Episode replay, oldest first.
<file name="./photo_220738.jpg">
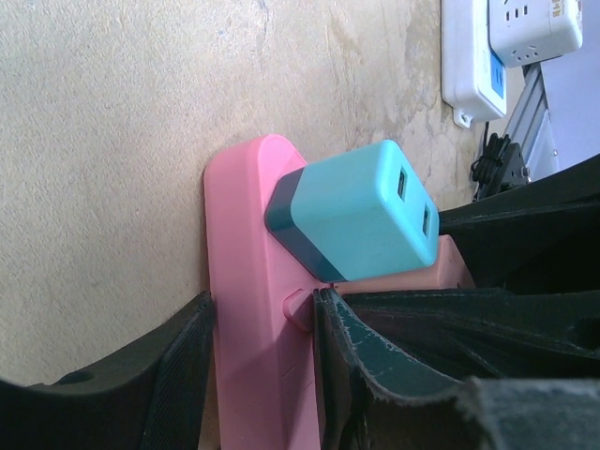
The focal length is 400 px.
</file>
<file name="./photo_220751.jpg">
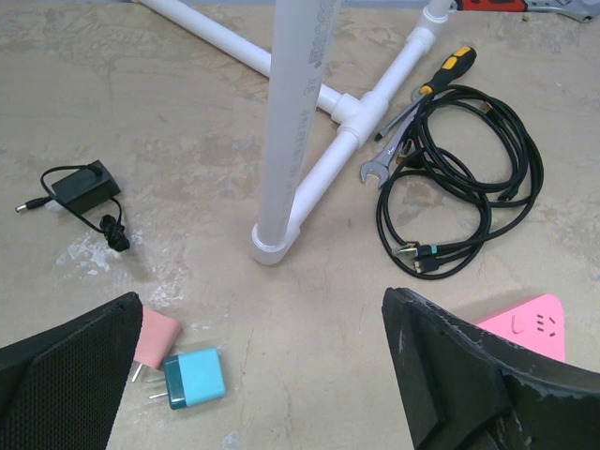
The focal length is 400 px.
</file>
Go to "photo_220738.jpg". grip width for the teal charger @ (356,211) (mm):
51
